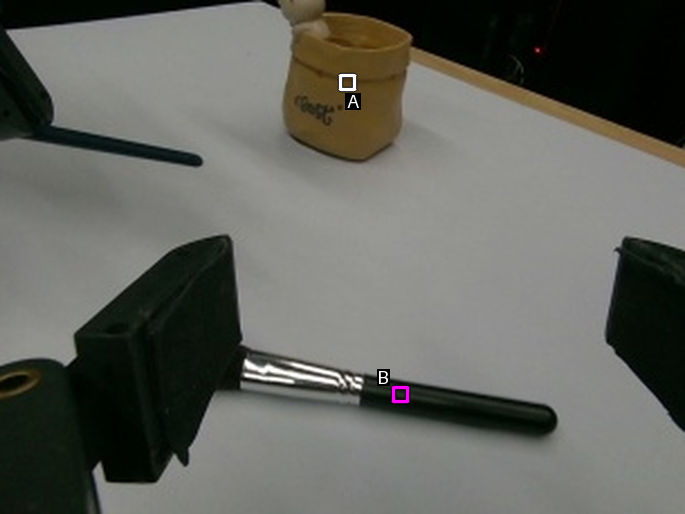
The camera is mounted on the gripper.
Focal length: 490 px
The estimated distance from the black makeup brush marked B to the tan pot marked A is 8 inches.
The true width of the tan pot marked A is 3 inches.
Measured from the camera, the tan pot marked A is 12 inches away.
